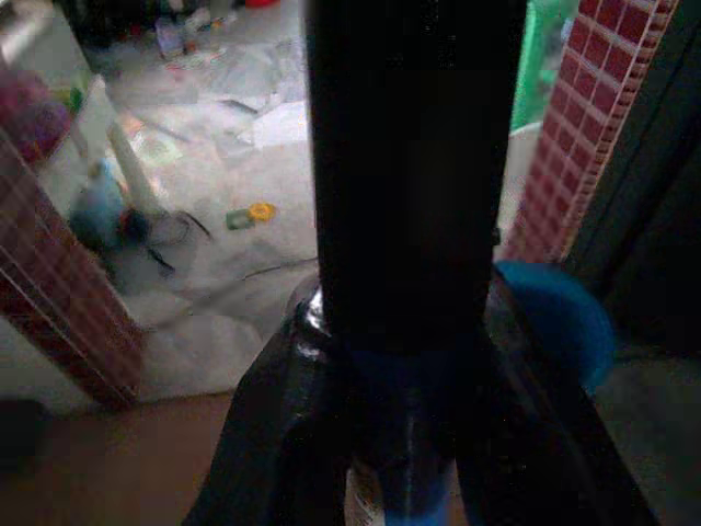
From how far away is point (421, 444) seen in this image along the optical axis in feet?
0.247

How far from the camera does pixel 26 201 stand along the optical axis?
68.4 centimetres

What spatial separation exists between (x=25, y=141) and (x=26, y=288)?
0.319 metres

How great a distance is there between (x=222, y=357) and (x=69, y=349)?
31.7 cm

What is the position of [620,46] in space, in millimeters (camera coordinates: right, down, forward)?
(380, -301, 627)

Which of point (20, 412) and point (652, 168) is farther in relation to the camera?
point (20, 412)

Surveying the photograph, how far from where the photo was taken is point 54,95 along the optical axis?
91.0 centimetres

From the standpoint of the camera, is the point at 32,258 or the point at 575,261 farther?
the point at 575,261

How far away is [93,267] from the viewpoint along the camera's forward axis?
2.818 feet

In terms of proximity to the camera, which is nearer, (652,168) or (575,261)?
(652,168)

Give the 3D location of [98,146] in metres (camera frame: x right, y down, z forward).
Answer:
(-0.571, -0.259, 1.015)

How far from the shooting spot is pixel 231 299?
1.120 meters

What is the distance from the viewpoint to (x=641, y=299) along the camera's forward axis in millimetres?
878

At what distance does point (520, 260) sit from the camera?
997 millimetres

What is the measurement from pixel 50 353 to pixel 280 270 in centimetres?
54.3

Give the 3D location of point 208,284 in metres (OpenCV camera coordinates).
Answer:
(-0.365, 0.062, 1.159)

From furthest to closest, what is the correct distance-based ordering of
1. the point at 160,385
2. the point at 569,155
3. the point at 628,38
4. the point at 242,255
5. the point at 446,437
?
the point at 242,255, the point at 160,385, the point at 569,155, the point at 628,38, the point at 446,437

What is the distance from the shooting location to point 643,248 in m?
0.817

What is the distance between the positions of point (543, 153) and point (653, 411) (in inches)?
21.46

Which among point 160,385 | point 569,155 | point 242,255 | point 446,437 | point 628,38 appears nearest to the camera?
point 446,437

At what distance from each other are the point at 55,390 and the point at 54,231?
33.9cm

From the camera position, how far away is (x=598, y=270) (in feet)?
2.933

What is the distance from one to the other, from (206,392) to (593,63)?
931 millimetres
